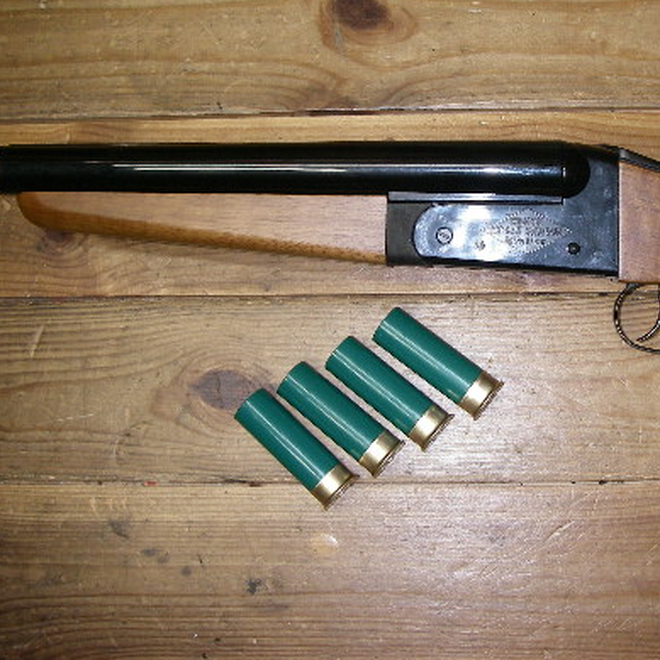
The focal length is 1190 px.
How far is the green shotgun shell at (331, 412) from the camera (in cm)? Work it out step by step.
Edges: (287, 373), (389, 460)
Physical size ≈ 6.6 cm
Apparent size = sqrt((389 - 287)^2 + (460 - 373)^2) = 134 px
Distance from the camera = focal length * physical size / apparent size = 1190 * 6.6 / 134 = 58.6 cm
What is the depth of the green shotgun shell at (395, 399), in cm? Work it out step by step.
Edges: (334, 349), (438, 435)
Physical size ≈ 6.6 cm
Apparent size = sqrt((438 - 334)^2 + (435 - 349)^2) = 135 px
Distance from the camera = focal length * physical size / apparent size = 1190 * 6.6 / 135 = 58.2 cm
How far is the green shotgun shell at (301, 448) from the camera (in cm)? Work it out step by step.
Edges: (245, 398), (342, 493)
Physical size ≈ 6.7 cm
Apparent size = sqrt((342 - 245)^2 + (493 - 398)^2) = 136 px
Distance from the camera = focal length * physical size / apparent size = 1190 * 6.7 / 136 = 58.6 cm
